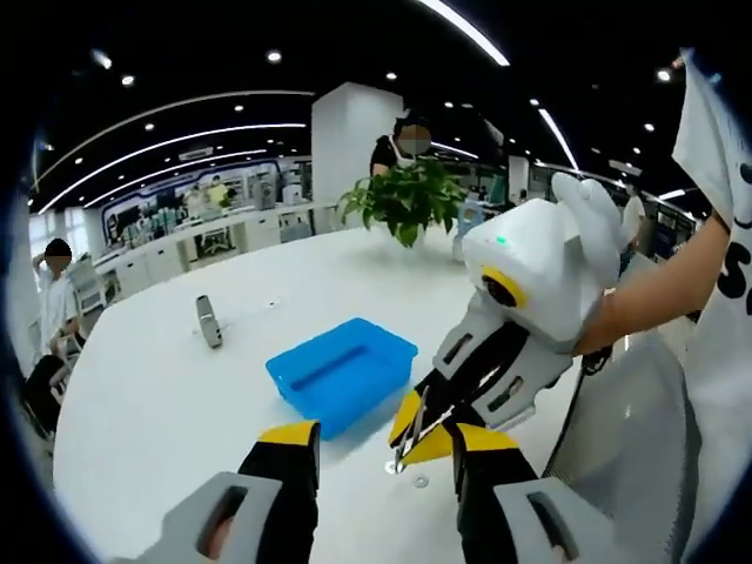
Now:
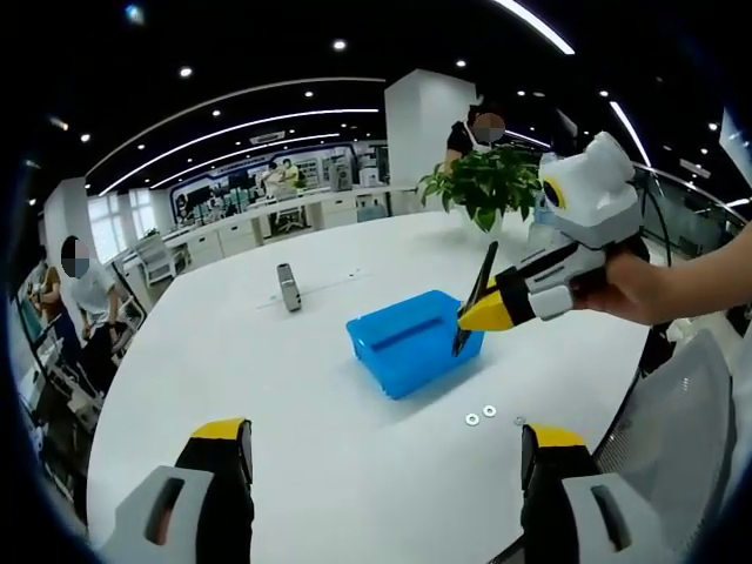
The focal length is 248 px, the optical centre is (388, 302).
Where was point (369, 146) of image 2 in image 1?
[294, 162]
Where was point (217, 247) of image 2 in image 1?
[145, 273]
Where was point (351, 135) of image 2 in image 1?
[277, 151]
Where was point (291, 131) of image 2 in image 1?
[219, 147]
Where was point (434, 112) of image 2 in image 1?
[360, 125]
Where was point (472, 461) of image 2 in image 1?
[418, 495]
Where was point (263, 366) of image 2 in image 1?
[191, 412]
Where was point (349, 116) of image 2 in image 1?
[276, 132]
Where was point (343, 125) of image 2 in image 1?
[270, 140]
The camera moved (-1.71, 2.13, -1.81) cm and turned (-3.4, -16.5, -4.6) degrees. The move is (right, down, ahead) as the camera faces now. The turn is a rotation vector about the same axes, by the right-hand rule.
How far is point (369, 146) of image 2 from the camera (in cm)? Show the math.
Same point in image 1: (294, 162)
Lens distortion: too large to triangulate
Depth ≈ 458.4 cm
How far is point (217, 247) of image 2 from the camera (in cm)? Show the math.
Same point in image 1: (145, 273)
Lens distortion: too large to triangulate
Depth ≈ 196.8 cm
